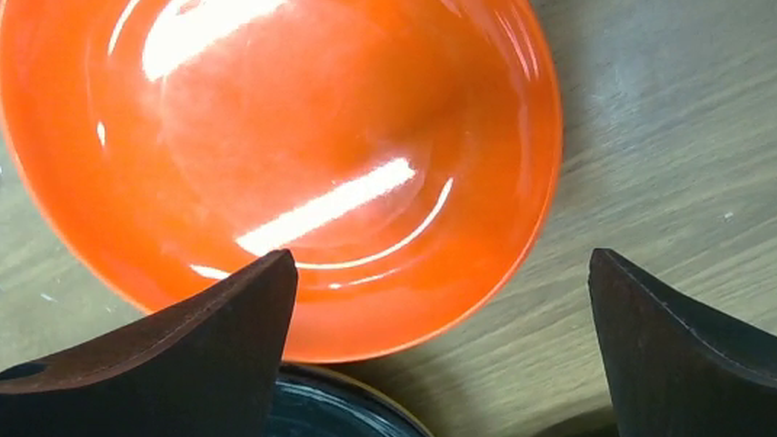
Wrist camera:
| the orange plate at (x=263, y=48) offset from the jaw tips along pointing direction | 0.050 meters |
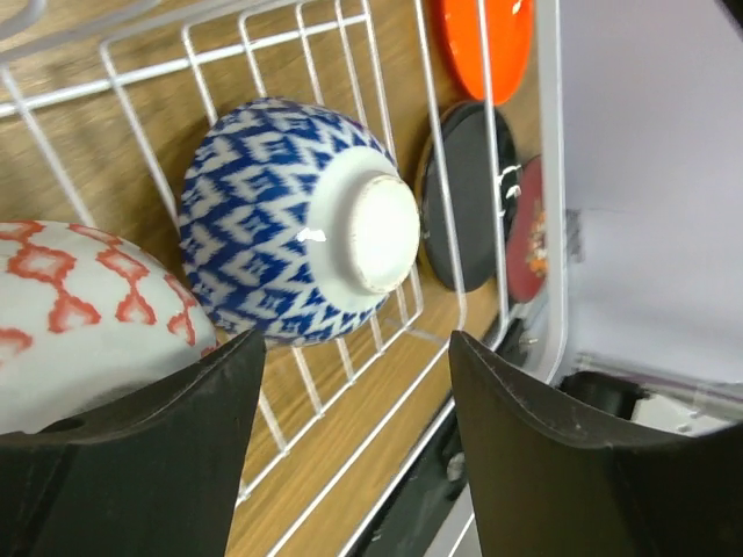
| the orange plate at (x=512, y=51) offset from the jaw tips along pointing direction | 0.334 meters |
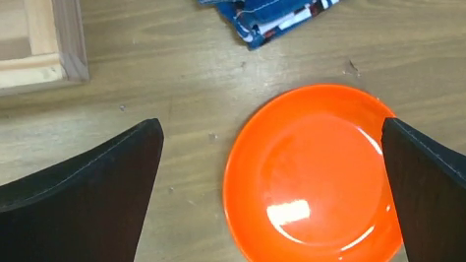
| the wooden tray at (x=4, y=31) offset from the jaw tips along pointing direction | 0.112 meters |
